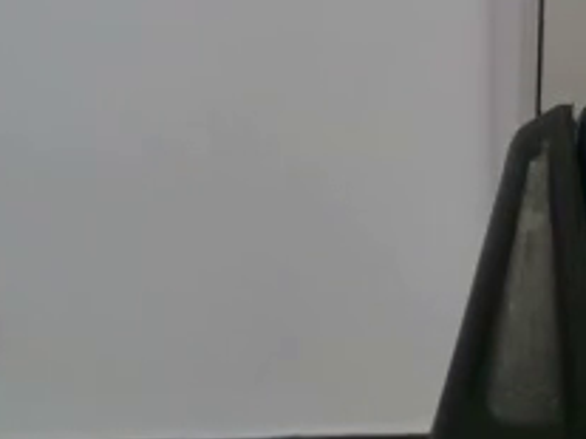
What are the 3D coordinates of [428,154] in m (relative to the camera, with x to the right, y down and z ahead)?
(0.112, -0.054, 0.771)

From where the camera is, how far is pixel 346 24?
28.07 inches

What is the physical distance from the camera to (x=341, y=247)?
842mm

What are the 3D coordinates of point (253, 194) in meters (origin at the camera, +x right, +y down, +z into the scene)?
(-0.031, -0.022, 0.816)

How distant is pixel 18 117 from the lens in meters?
0.80

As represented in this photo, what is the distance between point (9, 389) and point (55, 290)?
0.471ft

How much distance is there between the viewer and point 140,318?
3.004 feet

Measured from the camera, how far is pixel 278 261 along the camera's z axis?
0.86 metres

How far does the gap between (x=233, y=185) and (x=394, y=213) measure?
13.8 cm

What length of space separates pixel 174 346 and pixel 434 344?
24.7 centimetres

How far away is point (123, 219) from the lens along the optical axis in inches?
33.38

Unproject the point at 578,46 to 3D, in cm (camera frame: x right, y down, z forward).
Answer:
(13.1, -8.0, 41.6)

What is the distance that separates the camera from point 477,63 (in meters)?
0.72

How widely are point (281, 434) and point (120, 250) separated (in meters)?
0.27

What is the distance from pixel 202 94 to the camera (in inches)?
30.12

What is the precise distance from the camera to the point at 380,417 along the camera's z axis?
97.2cm

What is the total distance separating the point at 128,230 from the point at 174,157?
91 millimetres
